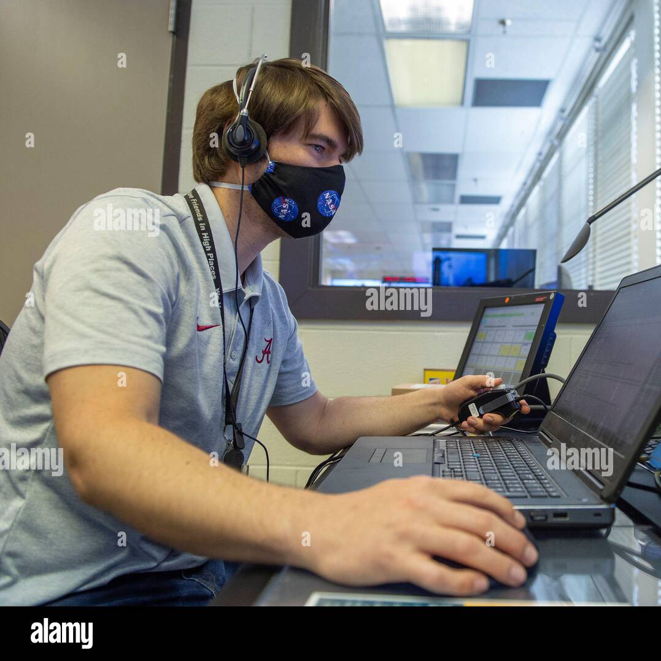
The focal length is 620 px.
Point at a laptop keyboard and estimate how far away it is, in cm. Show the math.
Position in the image: (498, 466)
Edge pixels: (447, 450), (561, 493)
Apparent span = √((561 − 447)² + (493 − 450)²) = 122 px
Real span ≈ 11.5 cm
Distance from the camera = focal length × real span / apparent span = 620 × 11.5 / 122 = 58.4 cm
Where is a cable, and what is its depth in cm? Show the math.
Position in the image: (236, 252)
Edge pixels: (241, 365), (248, 102)
Apparent span = √((248 − 241)² + (365 − 102)²) = 263 px
Real span ≈ 34.4 cm
Distance from the camera = focal length × real span / apparent span = 620 × 34.4 / 263 = 81.1 cm
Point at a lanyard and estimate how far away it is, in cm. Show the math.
Position in the image: (217, 286)
Edge pixels: (196, 188), (234, 428)
Apparent span = √((234 − 196)² + (428 − 188)²) = 243 px
Real span ≈ 28.7 cm
Distance from the camera = focal length × real span / apparent span = 620 × 28.7 / 243 = 73.2 cm
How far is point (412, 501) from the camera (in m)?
0.41
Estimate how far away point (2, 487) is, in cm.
62.5
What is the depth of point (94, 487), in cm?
46.0
